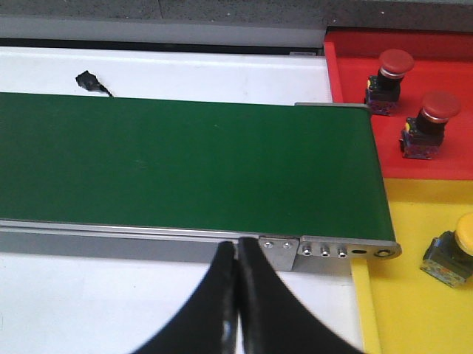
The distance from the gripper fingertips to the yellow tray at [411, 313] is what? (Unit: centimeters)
27.4 cm
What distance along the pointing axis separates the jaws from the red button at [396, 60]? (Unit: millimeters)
329 mm
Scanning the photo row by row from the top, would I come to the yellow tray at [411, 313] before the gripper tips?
nope
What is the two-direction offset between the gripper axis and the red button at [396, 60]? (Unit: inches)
6.9 in to the right and 1.6 in up
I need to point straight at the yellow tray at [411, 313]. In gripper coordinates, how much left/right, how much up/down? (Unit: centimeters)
15.1 cm to the right and 16.2 cm down
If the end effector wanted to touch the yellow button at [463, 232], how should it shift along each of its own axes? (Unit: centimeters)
17.5 cm to the right, 7.7 cm down and 15.4 cm forward
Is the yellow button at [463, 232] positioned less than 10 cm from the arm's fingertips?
nope
